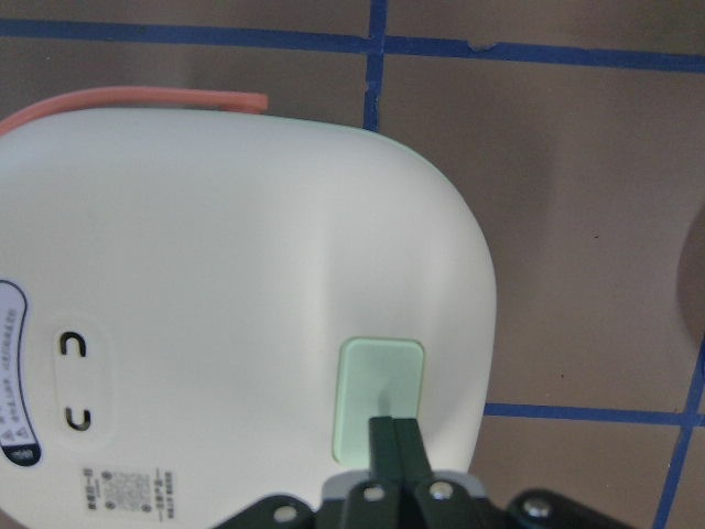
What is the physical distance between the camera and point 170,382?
159 mm

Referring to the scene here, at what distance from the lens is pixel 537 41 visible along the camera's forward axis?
0.988 ft

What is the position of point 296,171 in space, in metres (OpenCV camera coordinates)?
(-0.018, -0.026, 0.149)

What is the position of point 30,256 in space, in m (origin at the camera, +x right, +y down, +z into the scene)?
(-0.099, -0.001, 0.152)

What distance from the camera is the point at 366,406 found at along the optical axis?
0.519ft

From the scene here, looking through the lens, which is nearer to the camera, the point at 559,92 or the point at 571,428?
the point at 559,92

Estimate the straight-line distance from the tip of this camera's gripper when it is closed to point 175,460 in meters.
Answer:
0.070

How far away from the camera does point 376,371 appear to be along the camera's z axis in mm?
155

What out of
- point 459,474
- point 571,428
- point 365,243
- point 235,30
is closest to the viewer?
point 459,474

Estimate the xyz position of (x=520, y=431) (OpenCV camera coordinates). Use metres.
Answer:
(0.117, 0.124, 0.370)

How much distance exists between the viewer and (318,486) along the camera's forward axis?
0.545 feet

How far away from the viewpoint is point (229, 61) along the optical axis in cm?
30.5

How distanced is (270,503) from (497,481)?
0.322 metres

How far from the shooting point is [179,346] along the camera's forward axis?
6.17 inches

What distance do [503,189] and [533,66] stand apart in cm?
7.4

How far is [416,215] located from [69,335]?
0.113m

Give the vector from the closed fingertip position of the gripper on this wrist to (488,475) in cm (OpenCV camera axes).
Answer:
(8.6, 10.0, 22.0)

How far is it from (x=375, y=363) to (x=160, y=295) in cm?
6.8

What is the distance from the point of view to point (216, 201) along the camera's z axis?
0.148 metres

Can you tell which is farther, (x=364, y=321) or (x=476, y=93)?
(x=476, y=93)

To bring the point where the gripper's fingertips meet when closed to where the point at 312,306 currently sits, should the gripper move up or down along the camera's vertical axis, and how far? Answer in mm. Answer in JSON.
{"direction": "up", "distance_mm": 46}

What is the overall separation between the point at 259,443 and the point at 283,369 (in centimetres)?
2.7

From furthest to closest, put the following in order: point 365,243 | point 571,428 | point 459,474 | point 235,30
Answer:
point 571,428
point 235,30
point 365,243
point 459,474

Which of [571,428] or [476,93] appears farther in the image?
[571,428]

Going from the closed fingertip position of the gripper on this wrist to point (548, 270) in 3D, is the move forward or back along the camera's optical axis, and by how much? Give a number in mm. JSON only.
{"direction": "forward", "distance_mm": 179}

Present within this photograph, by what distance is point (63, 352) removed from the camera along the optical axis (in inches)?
6.20

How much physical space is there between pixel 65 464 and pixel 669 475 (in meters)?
0.403
